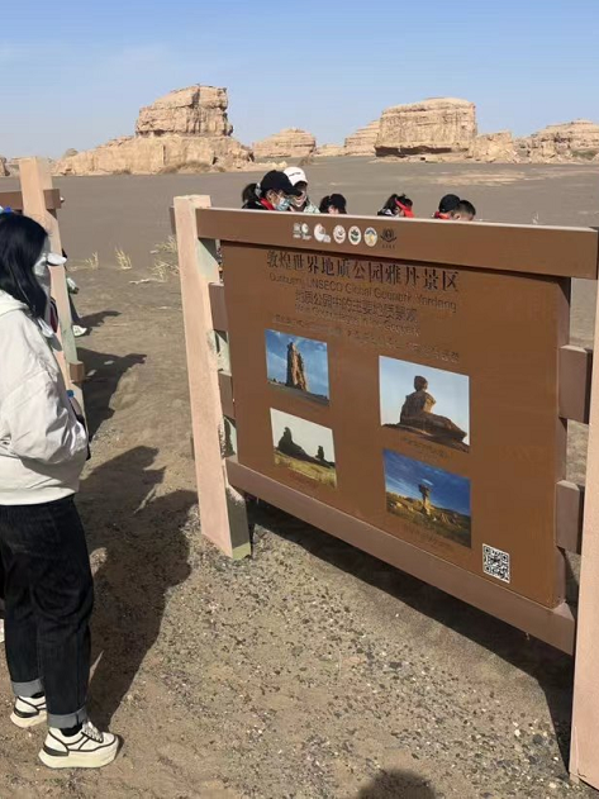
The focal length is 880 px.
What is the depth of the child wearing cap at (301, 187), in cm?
693.8
